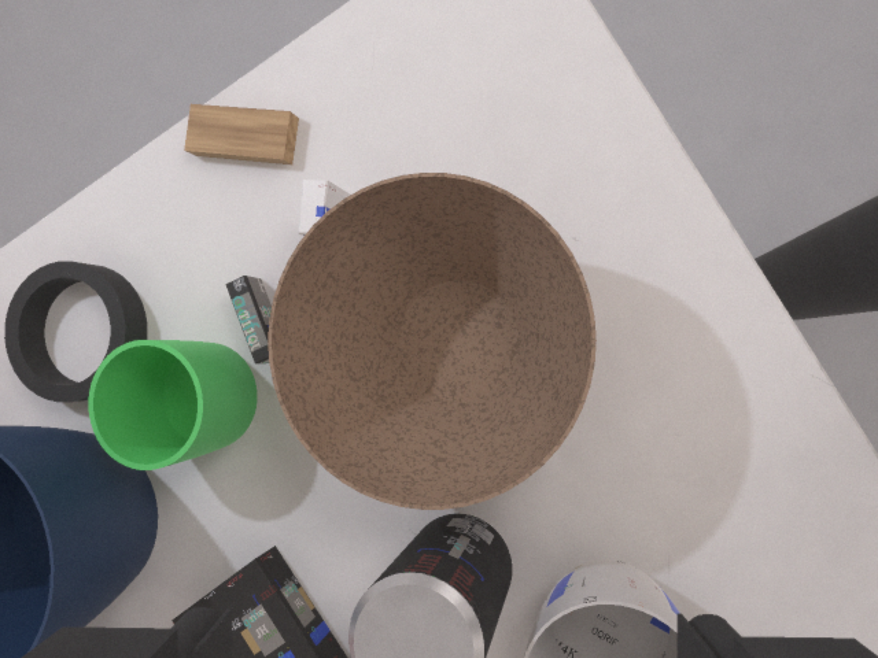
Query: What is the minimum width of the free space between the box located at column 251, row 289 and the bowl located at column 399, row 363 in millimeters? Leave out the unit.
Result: 51
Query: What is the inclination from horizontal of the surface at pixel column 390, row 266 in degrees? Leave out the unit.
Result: 56
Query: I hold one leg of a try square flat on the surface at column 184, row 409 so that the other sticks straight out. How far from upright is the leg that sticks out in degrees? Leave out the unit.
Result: 0
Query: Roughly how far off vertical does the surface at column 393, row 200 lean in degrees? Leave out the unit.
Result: 16
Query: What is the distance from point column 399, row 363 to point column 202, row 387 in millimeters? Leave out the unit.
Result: 122
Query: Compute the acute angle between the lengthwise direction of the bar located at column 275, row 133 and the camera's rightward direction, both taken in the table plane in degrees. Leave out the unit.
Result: 8
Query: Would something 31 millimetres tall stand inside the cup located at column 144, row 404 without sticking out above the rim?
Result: Yes.
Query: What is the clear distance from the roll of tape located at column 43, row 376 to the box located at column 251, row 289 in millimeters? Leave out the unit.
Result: 79
